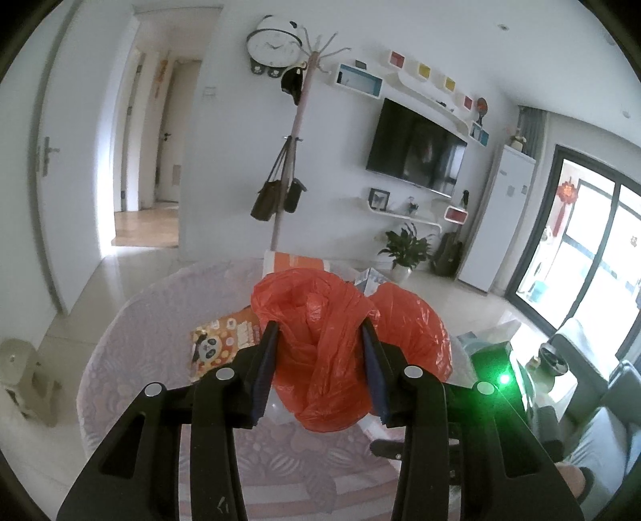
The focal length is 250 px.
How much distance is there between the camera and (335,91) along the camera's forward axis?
1.412 metres

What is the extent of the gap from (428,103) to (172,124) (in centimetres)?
285.9

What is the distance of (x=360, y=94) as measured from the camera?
1.462 meters

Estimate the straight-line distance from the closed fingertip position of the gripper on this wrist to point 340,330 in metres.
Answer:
0.026

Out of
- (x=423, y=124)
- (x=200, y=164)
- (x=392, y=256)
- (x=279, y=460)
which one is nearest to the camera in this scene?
(x=279, y=460)

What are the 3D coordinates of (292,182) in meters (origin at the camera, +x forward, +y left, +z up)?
(1.490, 0.167, 0.527)

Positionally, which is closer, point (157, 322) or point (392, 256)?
point (157, 322)

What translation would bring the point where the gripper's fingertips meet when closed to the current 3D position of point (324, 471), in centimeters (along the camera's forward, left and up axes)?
(4.7, -0.6, -16.3)

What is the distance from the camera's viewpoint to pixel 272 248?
1.681 meters

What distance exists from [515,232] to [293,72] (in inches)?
108.23

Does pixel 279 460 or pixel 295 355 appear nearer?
pixel 295 355

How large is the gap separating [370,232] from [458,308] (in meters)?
1.081

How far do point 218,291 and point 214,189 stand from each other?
1.402 m

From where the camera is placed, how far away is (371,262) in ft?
7.413

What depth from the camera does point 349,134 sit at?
1.612 metres

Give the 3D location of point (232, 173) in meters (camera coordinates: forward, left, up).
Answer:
(1.520, 0.591, 0.630)

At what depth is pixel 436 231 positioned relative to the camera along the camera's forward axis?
2.343 meters

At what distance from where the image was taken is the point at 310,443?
0.205m

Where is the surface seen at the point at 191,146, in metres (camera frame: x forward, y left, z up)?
(1.340, 0.846, 0.794)

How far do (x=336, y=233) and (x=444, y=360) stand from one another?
1921mm

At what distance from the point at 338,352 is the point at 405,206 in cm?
221.9

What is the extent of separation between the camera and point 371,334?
10.0 centimetres

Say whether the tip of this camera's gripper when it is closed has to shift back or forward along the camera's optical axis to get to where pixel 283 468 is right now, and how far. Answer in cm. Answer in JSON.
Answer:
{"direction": "forward", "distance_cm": 4.3}

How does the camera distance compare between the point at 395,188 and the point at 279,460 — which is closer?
the point at 279,460

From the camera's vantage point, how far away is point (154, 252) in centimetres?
173.9

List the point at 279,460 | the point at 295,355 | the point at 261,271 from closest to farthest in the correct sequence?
the point at 295,355, the point at 279,460, the point at 261,271

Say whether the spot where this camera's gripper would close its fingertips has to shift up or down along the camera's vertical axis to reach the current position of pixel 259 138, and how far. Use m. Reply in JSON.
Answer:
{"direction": "up", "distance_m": 0.885}
